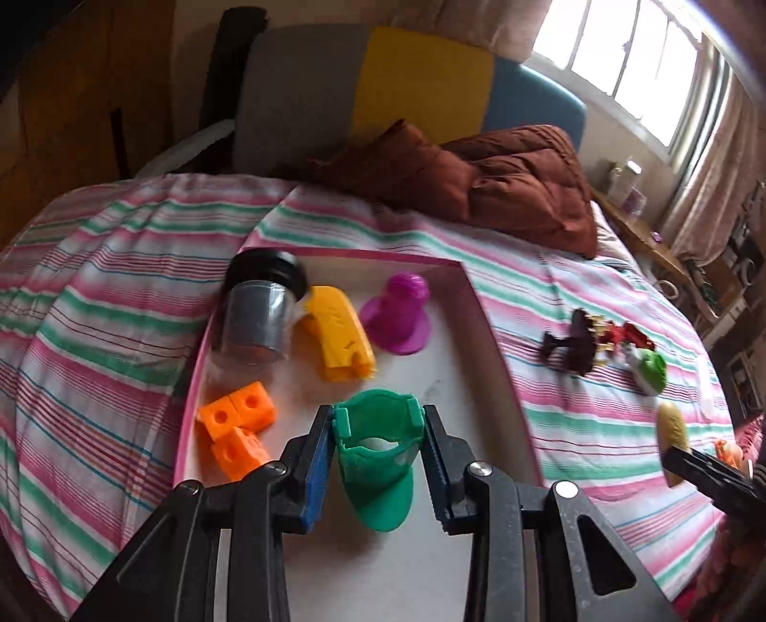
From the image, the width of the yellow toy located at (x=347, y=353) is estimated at 0.028 m.
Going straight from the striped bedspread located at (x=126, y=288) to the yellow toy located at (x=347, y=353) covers 0.236 m.
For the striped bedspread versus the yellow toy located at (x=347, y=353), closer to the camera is the yellow toy.
